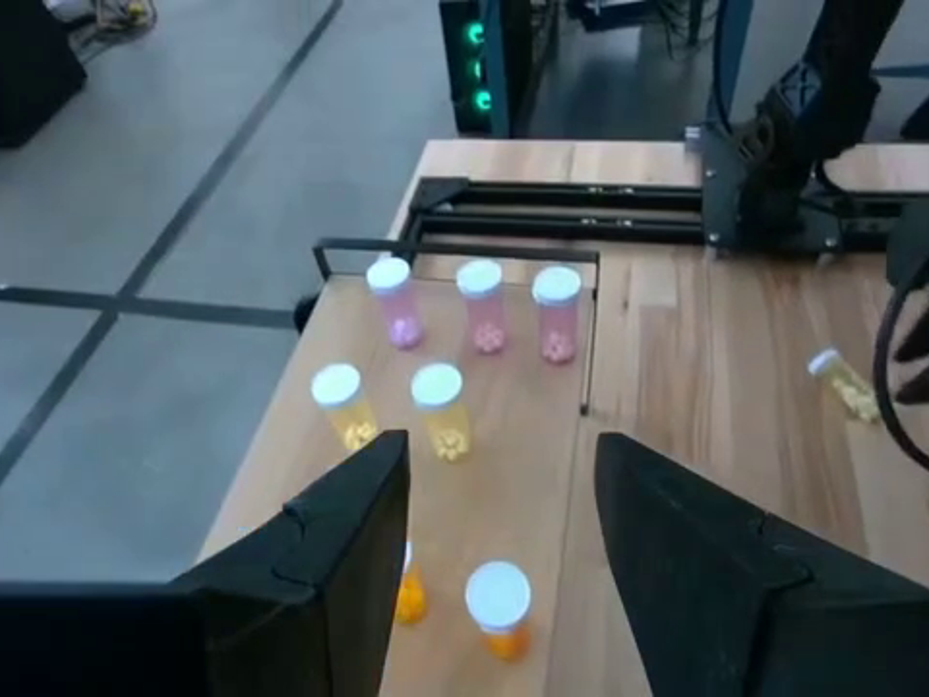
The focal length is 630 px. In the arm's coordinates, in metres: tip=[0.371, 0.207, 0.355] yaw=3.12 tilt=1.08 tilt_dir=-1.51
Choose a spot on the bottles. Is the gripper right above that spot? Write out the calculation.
Bottles: at (498, 601)
Going straight down, the gripper lands: below the image
Offset right in the image: about -0.019 m
Offset up in the image: about 0.034 m
Image right, in the arm's axes = (cos(yaw), sin(yaw)) = (cos(3.12), sin(3.12)) = (-1.000, 0.022)
Image up, in the arm's axes = (-sin(yaw), cos(yaw)) = (-0.022, -1.000)
Move = offset right * image right + offset up * image up = -0.019 * (-1.000, 0.022) + 0.034 * (-0.022, -1.000) = (0.018, -0.034) m
Goal = tip + move = (0.371, 0.207) + (0.018, -0.034) = (0.389, 0.173) m
Distance to move = sqrt(0.018^2 + (-0.034)^2) = 0.038 m
Lined up (within 0.02 m)? 0.038 >= 0.02, so no
